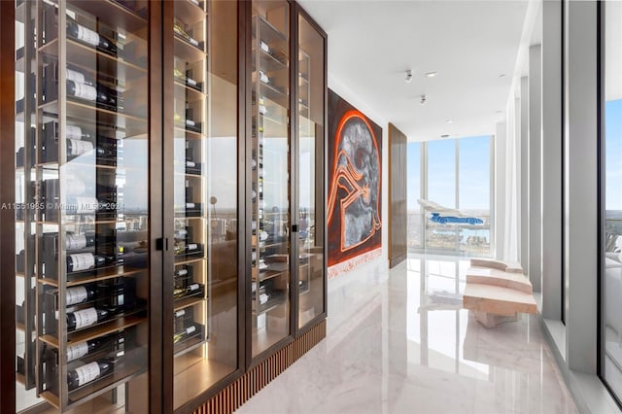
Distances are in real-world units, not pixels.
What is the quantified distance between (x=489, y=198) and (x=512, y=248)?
3.78 metres

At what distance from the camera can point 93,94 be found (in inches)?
63.6

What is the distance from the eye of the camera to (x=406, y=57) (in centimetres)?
409

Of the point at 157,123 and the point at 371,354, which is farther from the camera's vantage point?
the point at 371,354

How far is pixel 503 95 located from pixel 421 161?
456 centimetres

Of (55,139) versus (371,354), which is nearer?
(55,139)

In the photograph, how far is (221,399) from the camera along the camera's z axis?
7.16 feet

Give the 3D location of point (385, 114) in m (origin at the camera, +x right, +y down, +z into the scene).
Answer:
(1.51, -1.88, 6.68)

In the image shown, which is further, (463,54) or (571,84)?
(463,54)

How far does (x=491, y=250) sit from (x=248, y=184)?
9.26 m

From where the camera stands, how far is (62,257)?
1494mm

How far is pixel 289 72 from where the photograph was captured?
2895 mm

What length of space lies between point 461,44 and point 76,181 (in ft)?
13.0

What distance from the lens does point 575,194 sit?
2.38 metres

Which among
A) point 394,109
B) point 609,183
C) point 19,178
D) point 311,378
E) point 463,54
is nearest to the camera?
point 19,178

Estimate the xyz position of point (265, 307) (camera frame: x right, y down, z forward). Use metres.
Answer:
(-0.37, 0.83, 2.74)

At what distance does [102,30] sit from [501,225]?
350 inches

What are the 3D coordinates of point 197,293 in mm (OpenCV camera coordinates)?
(-721, 554, 2102)

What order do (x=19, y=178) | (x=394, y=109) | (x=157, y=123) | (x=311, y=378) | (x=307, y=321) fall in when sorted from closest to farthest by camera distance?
(x=19, y=178)
(x=157, y=123)
(x=311, y=378)
(x=307, y=321)
(x=394, y=109)

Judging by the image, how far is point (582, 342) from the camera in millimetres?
2402

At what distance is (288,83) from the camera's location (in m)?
2.90

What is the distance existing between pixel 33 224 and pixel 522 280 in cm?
469

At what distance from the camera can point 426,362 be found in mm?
2957
